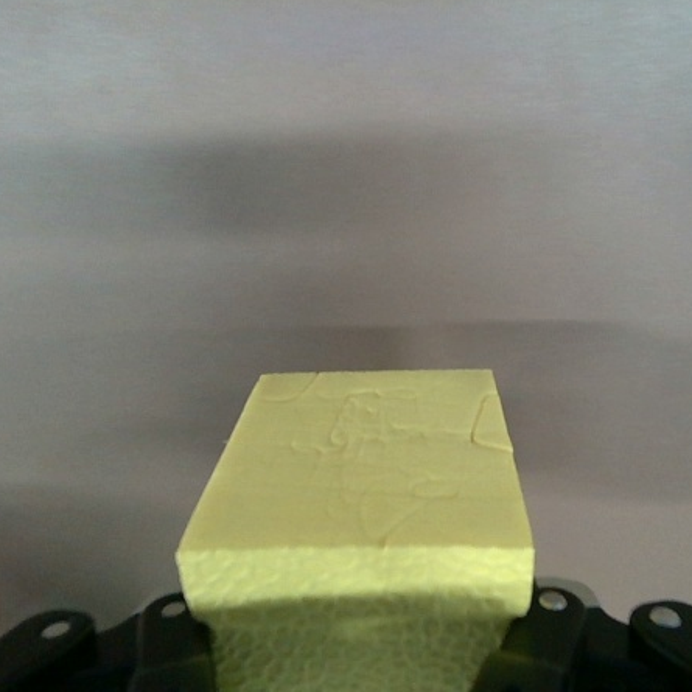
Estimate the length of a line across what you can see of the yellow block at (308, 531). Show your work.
Physical size: about 5.7 cm
Opposite edges: (187, 531), (529, 531)
Apparent size = 529 - 187 = 342 px
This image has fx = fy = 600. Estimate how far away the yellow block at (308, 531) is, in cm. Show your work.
Depth = focal length * physical size / apparent size = 600 * 5.7 / 342 = 10.0 cm
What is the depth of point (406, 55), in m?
0.184
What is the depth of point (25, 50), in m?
0.195
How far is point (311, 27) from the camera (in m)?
0.184
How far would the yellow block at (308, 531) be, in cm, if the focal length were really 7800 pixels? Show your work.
Depth = focal length * physical size / apparent size = 7800 * 5.7 / 342 = 130.0 cm
